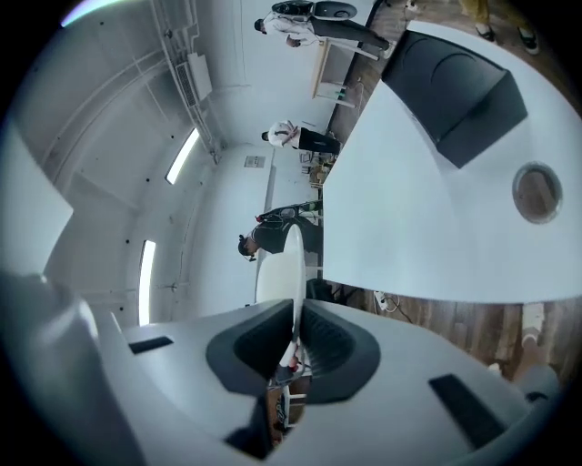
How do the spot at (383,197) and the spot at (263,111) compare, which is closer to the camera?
The spot at (383,197)

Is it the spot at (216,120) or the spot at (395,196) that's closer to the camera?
The spot at (395,196)

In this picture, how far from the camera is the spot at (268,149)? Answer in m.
3.48 m

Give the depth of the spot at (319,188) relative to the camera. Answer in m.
3.27 m

